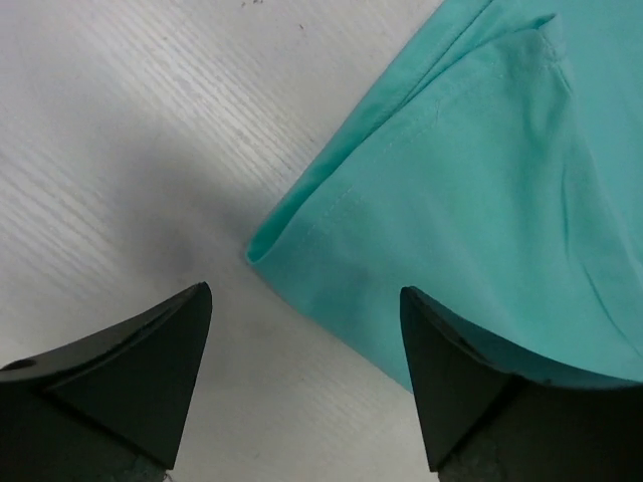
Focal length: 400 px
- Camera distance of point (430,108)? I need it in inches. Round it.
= 7
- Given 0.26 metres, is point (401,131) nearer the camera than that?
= yes
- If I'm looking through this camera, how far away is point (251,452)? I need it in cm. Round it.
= 19
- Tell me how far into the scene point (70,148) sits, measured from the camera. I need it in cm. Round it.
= 14
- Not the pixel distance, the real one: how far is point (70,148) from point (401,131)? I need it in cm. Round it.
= 13
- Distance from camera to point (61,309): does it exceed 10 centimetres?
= yes
